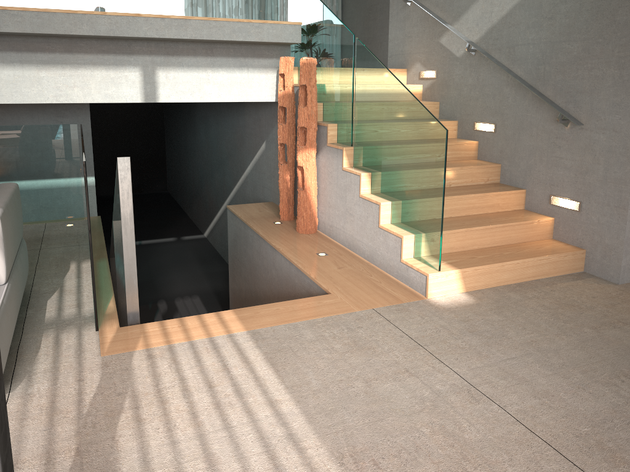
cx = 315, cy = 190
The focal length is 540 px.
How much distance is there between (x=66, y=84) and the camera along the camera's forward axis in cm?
482

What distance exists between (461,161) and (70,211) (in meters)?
3.88

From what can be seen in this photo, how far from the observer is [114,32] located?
463 centimetres

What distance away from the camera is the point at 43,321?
3.22 m

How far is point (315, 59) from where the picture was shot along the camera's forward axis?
4.88 metres

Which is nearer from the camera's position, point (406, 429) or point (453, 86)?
point (406, 429)

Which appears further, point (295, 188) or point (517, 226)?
point (295, 188)

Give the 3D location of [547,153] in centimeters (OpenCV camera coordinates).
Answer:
(188, -29, 439)

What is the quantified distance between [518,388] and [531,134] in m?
2.57

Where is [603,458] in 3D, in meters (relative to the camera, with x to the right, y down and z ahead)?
(1.10, 1.02, 2.08)

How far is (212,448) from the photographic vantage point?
211 centimetres

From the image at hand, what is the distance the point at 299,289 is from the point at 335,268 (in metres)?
0.34

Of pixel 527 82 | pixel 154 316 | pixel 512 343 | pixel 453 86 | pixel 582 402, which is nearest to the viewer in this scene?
pixel 582 402

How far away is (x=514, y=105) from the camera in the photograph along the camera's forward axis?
4684 millimetres

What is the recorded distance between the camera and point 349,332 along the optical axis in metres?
3.11

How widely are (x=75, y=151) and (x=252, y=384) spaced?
3764 mm

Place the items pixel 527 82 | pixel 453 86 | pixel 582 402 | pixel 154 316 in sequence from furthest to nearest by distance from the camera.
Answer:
pixel 154 316 → pixel 453 86 → pixel 527 82 → pixel 582 402

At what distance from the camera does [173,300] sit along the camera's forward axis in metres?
7.33

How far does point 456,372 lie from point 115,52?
3993mm

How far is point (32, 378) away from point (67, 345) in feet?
1.10

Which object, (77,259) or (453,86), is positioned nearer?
(77,259)

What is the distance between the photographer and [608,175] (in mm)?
3889

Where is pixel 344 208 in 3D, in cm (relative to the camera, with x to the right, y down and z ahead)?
(25, 15, 468)
